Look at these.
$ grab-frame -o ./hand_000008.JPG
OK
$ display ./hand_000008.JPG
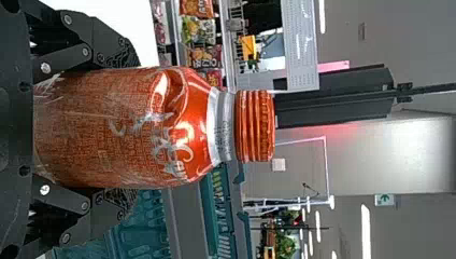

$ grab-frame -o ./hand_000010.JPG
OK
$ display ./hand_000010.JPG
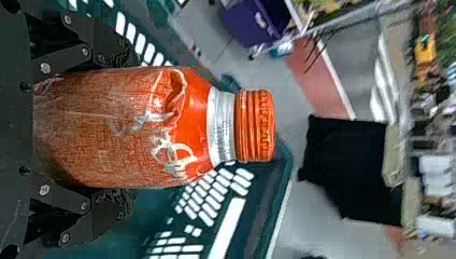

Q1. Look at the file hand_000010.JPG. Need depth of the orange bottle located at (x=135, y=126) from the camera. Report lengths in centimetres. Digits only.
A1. 12

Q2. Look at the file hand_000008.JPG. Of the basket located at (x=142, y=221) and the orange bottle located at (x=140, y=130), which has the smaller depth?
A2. orange bottle

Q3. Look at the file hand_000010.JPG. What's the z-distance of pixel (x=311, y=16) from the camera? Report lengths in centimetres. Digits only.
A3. 176

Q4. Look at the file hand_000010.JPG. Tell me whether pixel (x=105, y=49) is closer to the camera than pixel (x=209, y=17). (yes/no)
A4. Yes

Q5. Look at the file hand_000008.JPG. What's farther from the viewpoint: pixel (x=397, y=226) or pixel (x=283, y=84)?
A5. pixel (x=397, y=226)

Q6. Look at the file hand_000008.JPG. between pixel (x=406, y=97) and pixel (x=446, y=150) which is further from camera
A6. pixel (x=446, y=150)

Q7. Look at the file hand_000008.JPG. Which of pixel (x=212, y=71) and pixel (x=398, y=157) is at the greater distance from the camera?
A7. pixel (x=398, y=157)

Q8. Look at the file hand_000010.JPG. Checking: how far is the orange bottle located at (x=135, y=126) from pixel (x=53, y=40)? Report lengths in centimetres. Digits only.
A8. 7

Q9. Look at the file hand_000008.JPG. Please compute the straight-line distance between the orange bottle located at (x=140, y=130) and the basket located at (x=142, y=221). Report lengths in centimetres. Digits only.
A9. 23

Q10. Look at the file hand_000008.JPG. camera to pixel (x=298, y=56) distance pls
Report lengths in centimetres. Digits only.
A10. 144

